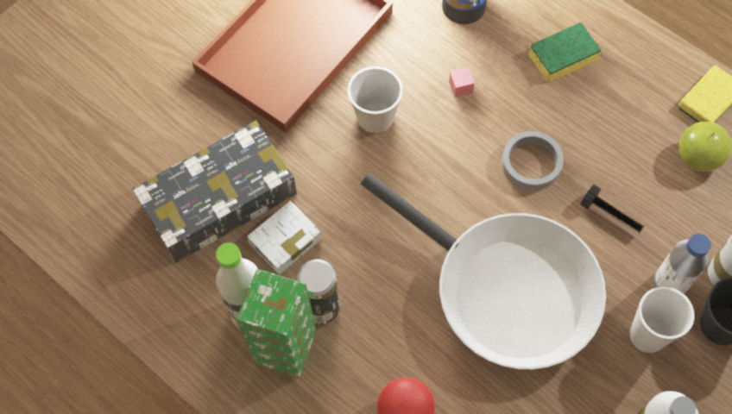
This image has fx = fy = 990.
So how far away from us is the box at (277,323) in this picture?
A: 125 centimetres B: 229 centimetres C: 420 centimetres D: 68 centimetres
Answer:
A
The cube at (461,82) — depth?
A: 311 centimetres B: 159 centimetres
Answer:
B
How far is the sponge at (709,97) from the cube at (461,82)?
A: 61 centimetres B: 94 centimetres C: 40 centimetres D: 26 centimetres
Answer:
C
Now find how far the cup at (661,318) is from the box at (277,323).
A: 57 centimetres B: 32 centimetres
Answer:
A
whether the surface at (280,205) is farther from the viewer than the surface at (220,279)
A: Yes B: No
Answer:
A
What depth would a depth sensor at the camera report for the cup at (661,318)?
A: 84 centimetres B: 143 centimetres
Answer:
B
